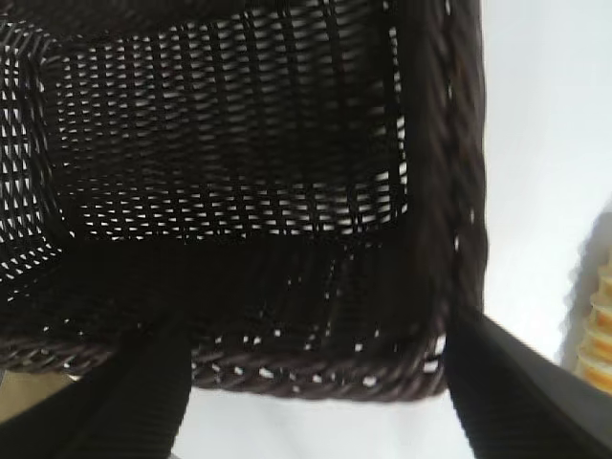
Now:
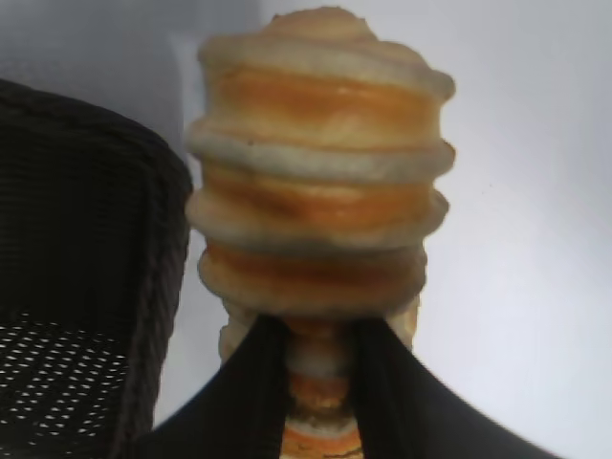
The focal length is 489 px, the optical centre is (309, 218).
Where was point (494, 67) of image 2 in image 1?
out of view
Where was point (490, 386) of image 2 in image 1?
out of view
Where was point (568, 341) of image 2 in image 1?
out of view
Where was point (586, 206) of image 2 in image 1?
out of view
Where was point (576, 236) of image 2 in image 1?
out of view
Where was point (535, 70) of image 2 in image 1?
out of view
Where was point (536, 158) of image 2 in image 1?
out of view
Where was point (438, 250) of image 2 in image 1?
out of view
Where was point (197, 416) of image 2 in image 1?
on the gripper
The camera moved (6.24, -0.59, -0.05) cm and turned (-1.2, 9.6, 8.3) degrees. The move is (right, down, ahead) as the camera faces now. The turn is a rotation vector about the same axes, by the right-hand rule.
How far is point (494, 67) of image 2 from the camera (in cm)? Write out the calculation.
In image 1: out of view, so can't triangulate
Depth by eye ≈ 29.5 cm
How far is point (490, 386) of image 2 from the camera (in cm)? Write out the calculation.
In image 1: out of view, so can't triangulate
Depth by eye ≈ 33.1 cm
